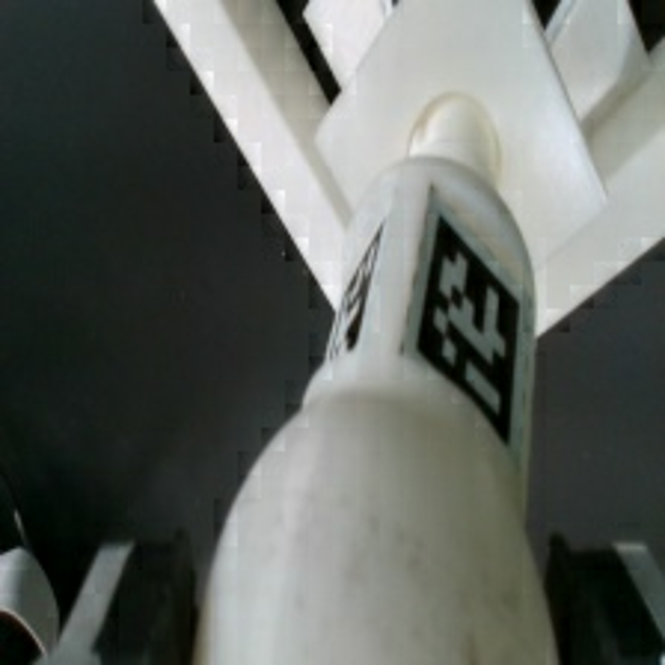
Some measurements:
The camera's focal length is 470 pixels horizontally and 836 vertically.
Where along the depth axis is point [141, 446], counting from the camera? Approximately 321 mm.
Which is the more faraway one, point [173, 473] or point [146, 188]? Point [173, 473].
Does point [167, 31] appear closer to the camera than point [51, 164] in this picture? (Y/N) Y.
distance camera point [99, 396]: Approximately 313 mm.
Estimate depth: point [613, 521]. Approximately 236 mm.
